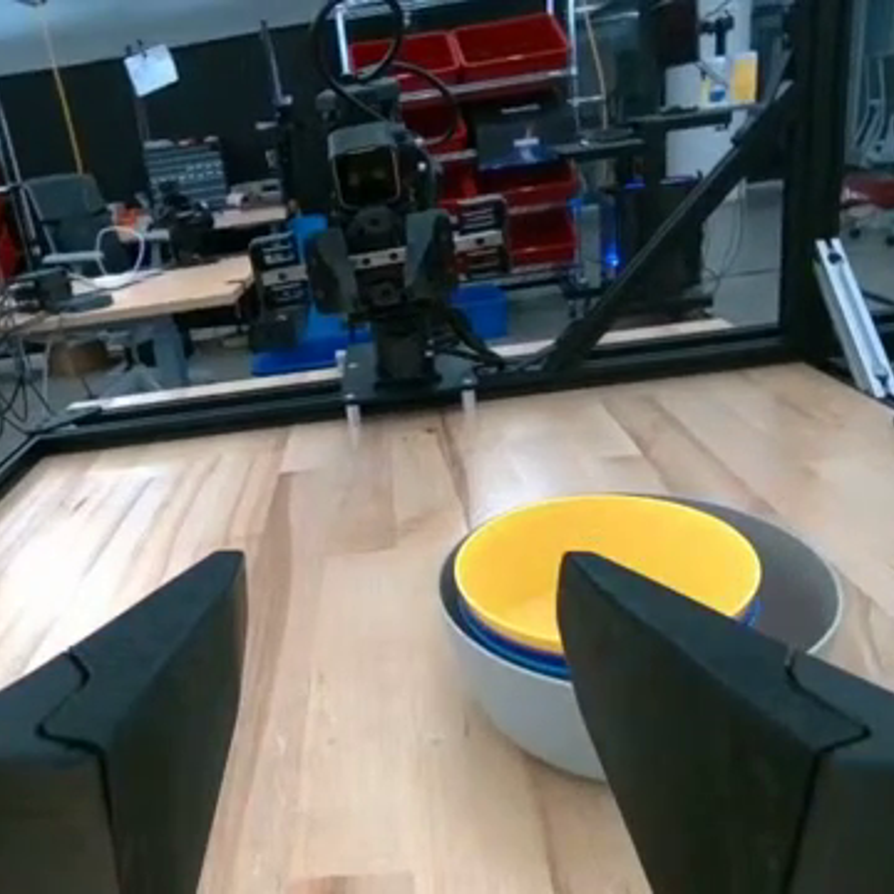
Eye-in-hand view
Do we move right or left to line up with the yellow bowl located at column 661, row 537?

right

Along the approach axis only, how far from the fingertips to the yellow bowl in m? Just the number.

0.230

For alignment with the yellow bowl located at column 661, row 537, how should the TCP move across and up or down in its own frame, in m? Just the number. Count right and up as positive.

[0.136, -0.103]

